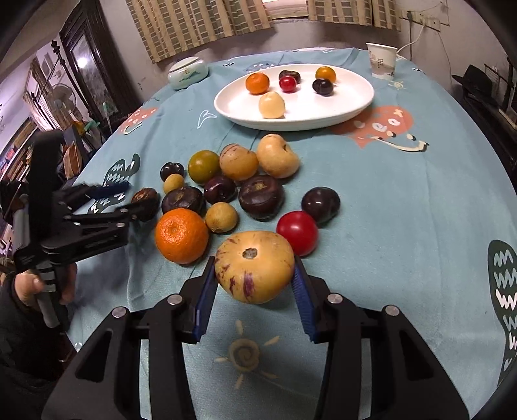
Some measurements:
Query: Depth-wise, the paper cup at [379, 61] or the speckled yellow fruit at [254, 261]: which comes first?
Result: speckled yellow fruit
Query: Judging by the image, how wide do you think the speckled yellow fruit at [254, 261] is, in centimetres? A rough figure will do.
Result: 4
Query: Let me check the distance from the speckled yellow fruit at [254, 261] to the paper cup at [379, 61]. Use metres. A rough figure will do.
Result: 0.46
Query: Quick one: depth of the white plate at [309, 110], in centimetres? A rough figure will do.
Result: 25
